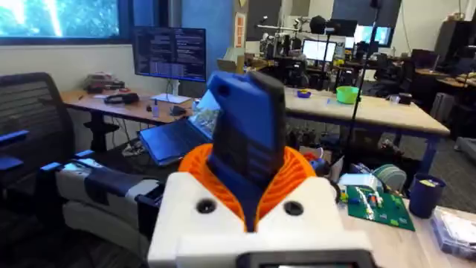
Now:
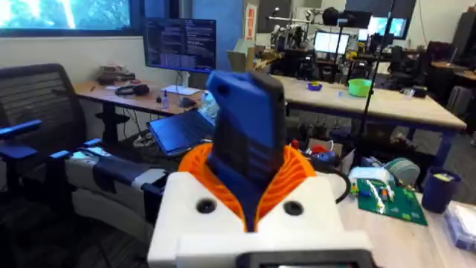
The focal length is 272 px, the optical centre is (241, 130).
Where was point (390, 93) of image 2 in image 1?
[376, 100]
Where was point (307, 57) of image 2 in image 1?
[296, 65]
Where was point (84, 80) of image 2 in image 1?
[72, 88]
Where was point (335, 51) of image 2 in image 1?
[323, 59]
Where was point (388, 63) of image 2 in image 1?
[374, 70]
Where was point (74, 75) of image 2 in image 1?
[61, 84]
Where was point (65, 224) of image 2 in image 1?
[51, 236]
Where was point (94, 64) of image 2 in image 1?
[82, 72]
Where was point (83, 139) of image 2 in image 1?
[72, 150]
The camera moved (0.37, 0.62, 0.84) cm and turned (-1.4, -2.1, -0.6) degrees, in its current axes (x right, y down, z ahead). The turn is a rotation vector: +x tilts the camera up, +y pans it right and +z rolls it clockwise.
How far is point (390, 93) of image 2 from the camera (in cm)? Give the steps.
Match in image 1: (376, 100)
Lens distortion: small
Without the rotation = (376, 100) rotated by (1.4, 2.1, 0.6) degrees = (389, 94)
Disparity in x = 389 - 390 = -1 px, too small to triangulate
Depth by eye ≈ 262.8 cm
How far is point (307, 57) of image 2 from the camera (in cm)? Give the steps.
Match in image 1: (296, 65)
Lens distortion: small
Without the rotation = (296, 65) rotated by (1.4, 2.1, 0.6) degrees = (308, 58)
Disparity in x = 308 - 307 = 1 px, too small to triangulate
Depth by eye ≈ 321.9 cm
